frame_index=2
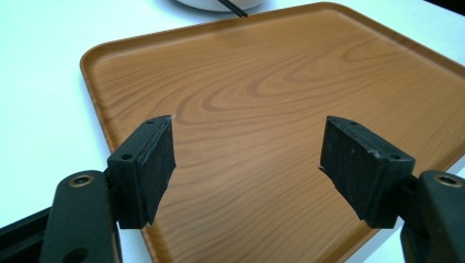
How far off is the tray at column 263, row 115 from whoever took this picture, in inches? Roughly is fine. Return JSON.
{"result_in": 8}

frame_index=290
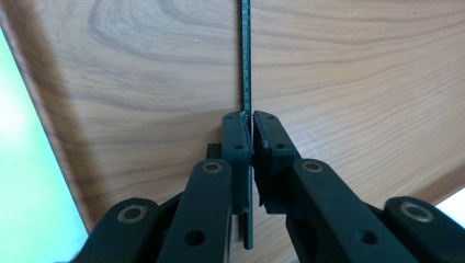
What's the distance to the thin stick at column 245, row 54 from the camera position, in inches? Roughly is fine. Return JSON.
{"result_in": 4}

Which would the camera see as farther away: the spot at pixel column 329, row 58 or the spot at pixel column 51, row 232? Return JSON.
{"result": "spot at pixel column 329, row 58"}

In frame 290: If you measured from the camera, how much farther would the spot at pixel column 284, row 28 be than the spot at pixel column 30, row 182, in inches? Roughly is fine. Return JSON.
{"result_in": 1}

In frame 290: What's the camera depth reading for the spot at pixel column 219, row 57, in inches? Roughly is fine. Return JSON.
{"result_in": 4}

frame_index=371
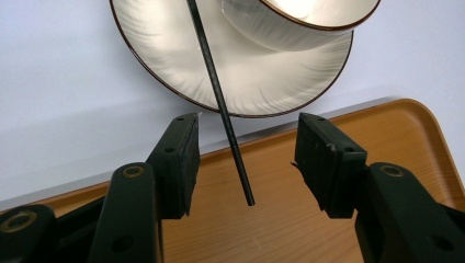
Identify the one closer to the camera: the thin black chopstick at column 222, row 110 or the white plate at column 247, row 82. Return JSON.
{"result": "thin black chopstick"}

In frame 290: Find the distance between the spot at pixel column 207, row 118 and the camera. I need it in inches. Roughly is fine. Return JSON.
{"result_in": 4}

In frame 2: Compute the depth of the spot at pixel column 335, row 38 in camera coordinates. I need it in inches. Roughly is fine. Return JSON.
{"result_in": 12}

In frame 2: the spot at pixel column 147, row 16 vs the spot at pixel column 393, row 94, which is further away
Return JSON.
{"result": "spot at pixel column 147, row 16"}

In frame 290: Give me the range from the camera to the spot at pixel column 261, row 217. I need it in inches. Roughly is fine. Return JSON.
{"result_in": 5}

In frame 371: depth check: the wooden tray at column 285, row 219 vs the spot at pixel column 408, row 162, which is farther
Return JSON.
{"result": "spot at pixel column 408, row 162"}

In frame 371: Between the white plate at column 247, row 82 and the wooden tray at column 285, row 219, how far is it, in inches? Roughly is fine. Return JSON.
{"result_in": 4}

